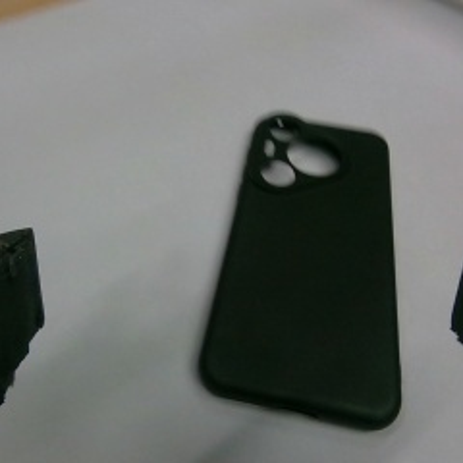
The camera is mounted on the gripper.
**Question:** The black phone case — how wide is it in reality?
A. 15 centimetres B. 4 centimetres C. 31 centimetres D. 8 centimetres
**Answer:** D

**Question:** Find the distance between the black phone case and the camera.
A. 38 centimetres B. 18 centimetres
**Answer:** B

